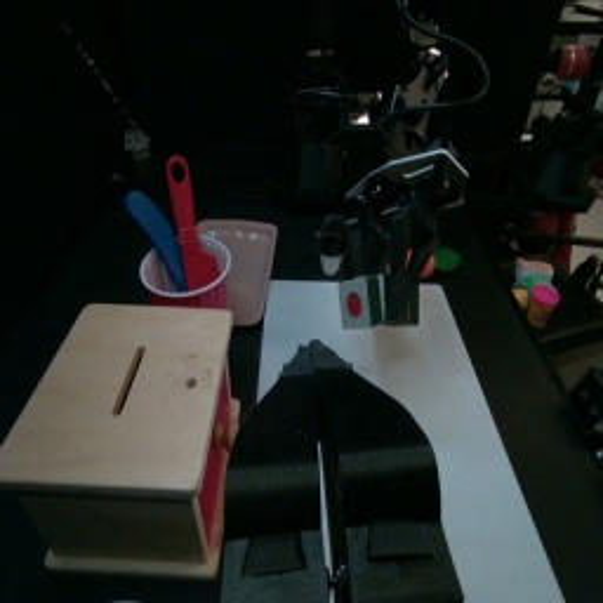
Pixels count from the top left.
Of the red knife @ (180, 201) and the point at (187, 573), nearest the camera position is the point at (187, 573).
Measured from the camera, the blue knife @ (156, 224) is 392 millimeters away.
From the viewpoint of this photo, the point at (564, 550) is 313 millimeters away.
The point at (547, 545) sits 314 millimeters from the camera.
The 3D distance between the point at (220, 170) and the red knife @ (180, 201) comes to 405 millimeters.
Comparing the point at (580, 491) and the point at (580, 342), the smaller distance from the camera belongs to the point at (580, 491).
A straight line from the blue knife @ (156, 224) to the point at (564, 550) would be 453 millimeters long.
